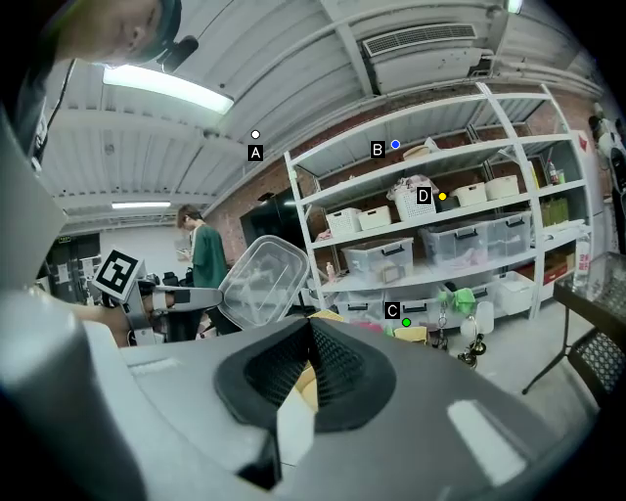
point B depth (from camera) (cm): 126
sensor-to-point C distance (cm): 98
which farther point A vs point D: point A
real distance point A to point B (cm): 191
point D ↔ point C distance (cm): 128
